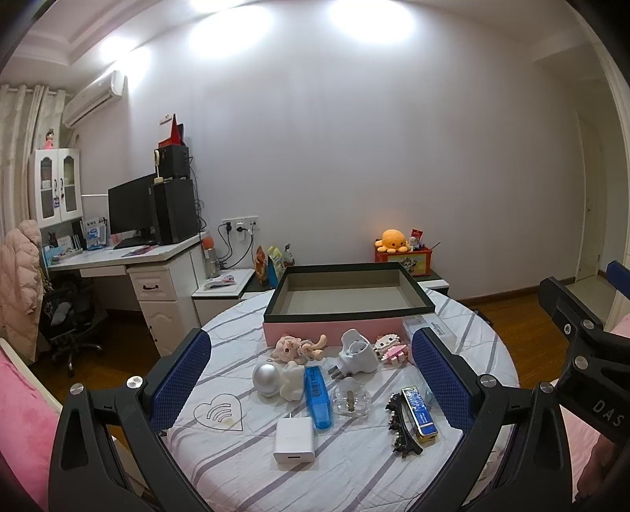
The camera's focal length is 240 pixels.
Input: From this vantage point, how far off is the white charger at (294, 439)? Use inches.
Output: 7.5 inches
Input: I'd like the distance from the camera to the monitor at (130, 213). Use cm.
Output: 135.2 centimeters
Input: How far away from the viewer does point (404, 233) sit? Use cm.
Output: 151.7 centimeters
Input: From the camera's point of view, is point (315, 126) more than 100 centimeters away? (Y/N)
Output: Y
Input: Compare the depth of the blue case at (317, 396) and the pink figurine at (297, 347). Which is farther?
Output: The pink figurine
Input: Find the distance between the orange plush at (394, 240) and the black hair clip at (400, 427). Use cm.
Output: 122.6 centimeters
